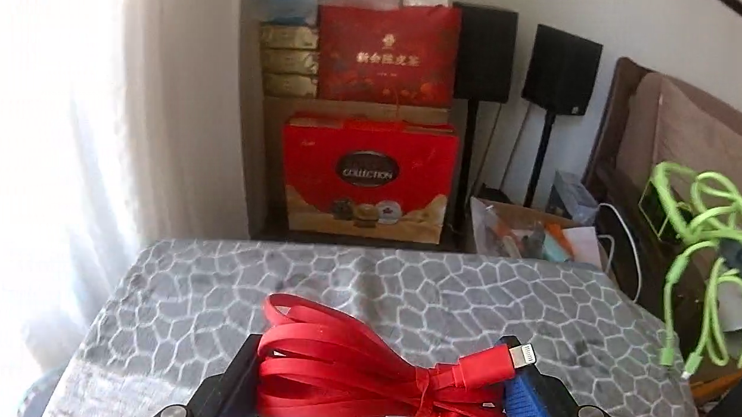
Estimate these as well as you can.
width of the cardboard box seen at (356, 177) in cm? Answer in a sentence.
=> The physical width of the cardboard box seen at (356, 177) comes out to 32.2 centimeters.
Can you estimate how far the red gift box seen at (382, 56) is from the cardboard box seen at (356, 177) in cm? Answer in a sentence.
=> The Euclidean distance from the cardboard box seen at (356, 177) to the red gift box seen at (382, 56) measures 24.7 centimeters.
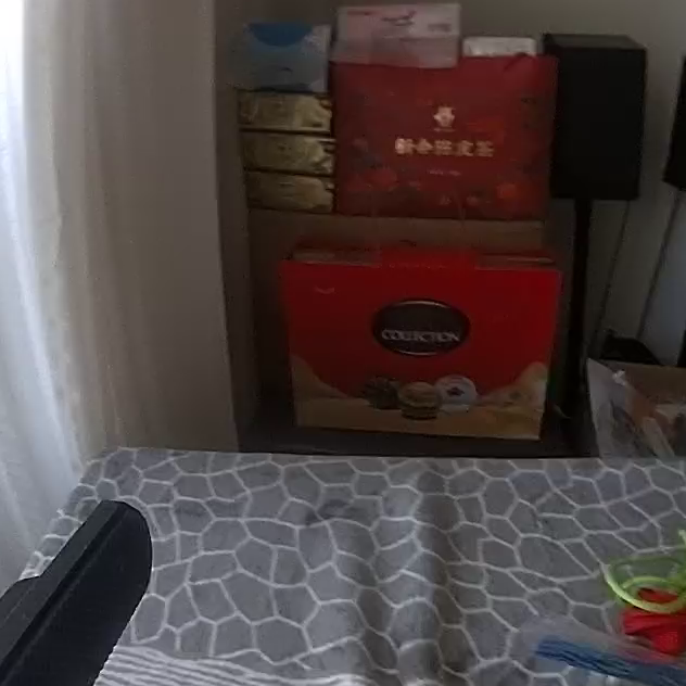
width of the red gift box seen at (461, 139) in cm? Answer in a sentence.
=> The physical width of the red gift box seen at (461, 139) comes out to 18.4 centimeters.
